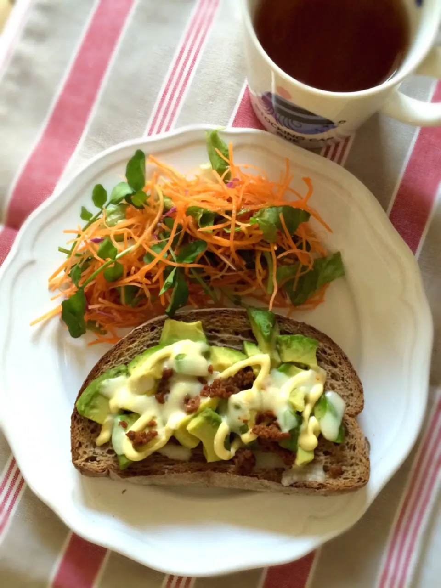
The z-distance from the camera to the slice of toast at (223, 473) is 0.400 m.
In camera coordinates, the melted cheese at (190, 386) has a depth of 0.390 m.
Judging by eye, the avocado toast at (223, 407) is 0.392 m from the camera.
The z-distance from the camera to pixel (201, 227) is 0.404 m.
A string stretched from the slice of toast at (223, 473) to pixel (201, 227) would measure 0.132 m.
The distance from the camera to the shredded carrot at (182, 233) comes out to 0.406 m.
